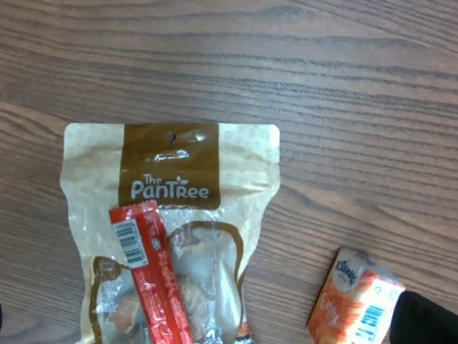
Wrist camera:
Q: How far ahead of the fingertips is the packet at (349, 324), measured along the gripper's pointing direction (inches)? No need to be exact. Leave out the unit.
A: 4
Q: Figure out the distance from the fingertips to the snack pouch at (202, 168). In inches, please. No need to be exact. Leave out the unit.
A: 7
Q: Horizontal alignment with the packet at (349, 324) requires moving which way, left or right?
A: right
